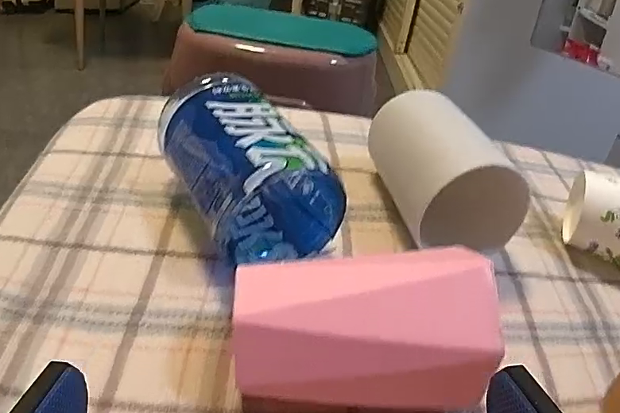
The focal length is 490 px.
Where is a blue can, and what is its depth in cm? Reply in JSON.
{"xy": [265, 192], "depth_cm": 20.4}
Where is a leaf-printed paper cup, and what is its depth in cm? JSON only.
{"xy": [619, 218], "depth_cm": 26.0}
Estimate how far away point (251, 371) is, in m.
0.166
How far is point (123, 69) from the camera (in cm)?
169.8
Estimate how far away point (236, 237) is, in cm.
21.2
